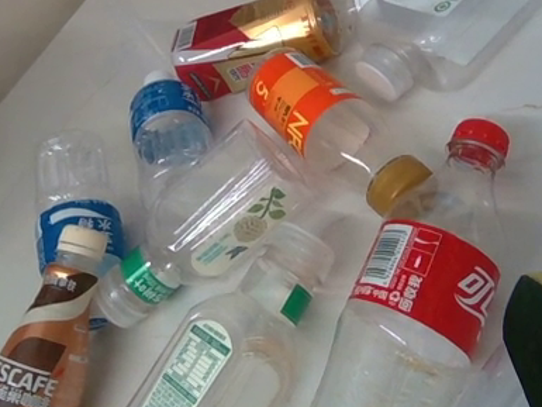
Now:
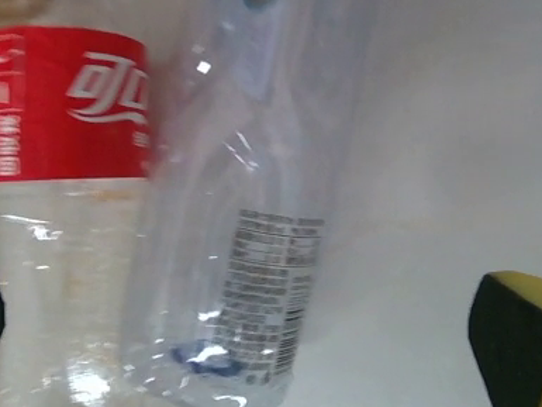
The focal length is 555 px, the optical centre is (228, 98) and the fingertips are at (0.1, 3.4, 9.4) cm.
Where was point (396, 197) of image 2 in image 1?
out of view
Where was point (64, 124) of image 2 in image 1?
[448, 299]
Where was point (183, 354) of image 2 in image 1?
out of view
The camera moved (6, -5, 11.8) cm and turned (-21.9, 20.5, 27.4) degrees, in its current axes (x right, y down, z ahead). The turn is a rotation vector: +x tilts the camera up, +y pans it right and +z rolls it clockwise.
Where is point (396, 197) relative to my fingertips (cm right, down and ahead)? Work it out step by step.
Same point in image 1: out of view, so can't triangulate
Depth ≈ 17.2 cm
Right of the camera = (x - centre x) * depth / focal length = (396 - 228) * 17.2 / 555 = 5.2 cm
Down from the camera = (y - centre y) * depth / focal length = (197 - 98) * 17.2 / 555 = 3.1 cm
From the fingertips = (right, down, depth) - fingertips = (5.2, 3.1, 17.2) - (0.1, 3.4, 9.4) = (5.1, -0.3, 7.8) cm
Would the fingertips close on that exact spot? no
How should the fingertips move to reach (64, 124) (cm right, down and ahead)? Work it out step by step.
Same point in image 1: (448, 299)
Lens distortion: small
With the camera's turn undone = (448, 299) rotated by (21.9, -20.5, -27.4) degrees = (252, 13)
Parallax in x = 252 - 64 = 188 px
Pixels from centre = 252 - 228 = 24 px
Depth = (focal length * move right - pixels from centre * move ahead) / parallax = (555 * 6 - 24 * 11.8) / 188 = (3330 - 283.2) / 188 = 3046.8 / 188 = 16.2 cm
Right of the camera = (x - centre x) * depth / focal length = (64 - 228) * 16.2 / 555 = -4.8 cm
Down from the camera = (y - centre y) * depth / focal length = (124 - 98) * 16.2 / 555 = 0.8 cm
From the fingertips = (right, down, depth) - fingertips = (-4.8, 0.8, 16.2) - (0.1, 3.4, 9.4) = (-4.9, -2.6, 6.8) cm
Would the fingertips close on that exact spot? no
